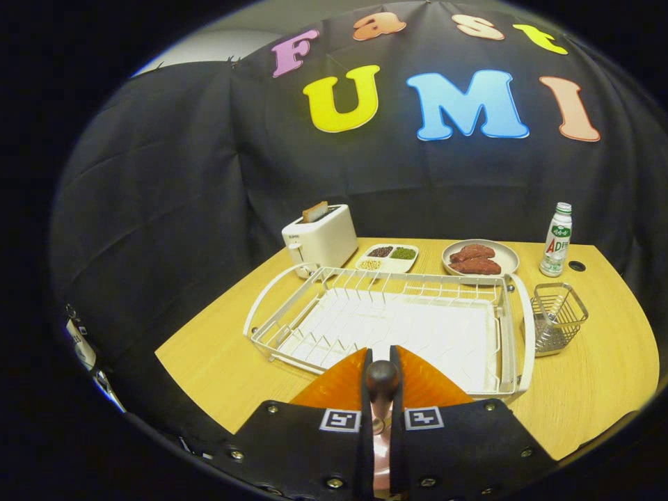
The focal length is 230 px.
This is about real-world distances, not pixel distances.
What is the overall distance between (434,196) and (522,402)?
0.711 meters

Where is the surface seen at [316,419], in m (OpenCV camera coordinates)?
(-0.011, 0.071, 0.062)

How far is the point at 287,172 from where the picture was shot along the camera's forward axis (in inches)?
36.80

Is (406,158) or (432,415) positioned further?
(406,158)

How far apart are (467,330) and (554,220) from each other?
1.138ft

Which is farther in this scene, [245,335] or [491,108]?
[491,108]

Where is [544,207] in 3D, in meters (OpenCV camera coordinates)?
(0.655, -0.177, 0.484)

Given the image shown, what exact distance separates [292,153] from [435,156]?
57.6cm

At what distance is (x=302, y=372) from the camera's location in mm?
323

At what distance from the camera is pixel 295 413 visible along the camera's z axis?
0.215 feet

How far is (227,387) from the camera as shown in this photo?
1.002 feet

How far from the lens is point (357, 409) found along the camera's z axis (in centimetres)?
7.3

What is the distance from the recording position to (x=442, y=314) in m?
0.376

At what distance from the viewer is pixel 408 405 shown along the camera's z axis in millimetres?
70

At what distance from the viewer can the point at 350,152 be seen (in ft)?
2.525

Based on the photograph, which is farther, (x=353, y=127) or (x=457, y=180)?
(x=353, y=127)

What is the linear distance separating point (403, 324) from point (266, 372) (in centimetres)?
27.2

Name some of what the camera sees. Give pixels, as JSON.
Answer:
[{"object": "spoon", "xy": [382, 381]}]
